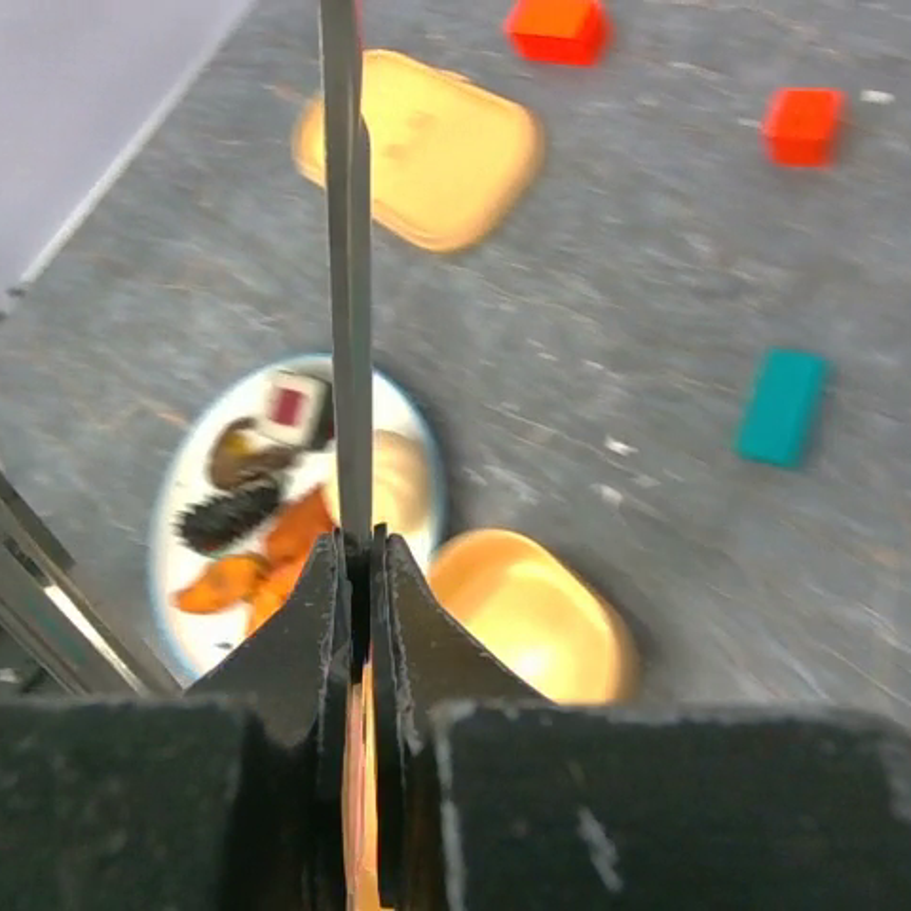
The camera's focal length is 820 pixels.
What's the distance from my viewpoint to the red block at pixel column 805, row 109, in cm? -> 37.4 centimeters
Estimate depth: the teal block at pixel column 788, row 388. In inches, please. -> 14.0 inches
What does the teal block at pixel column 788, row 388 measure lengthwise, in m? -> 0.051 meters
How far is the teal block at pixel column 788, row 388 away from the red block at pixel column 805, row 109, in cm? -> 13.2 centimeters
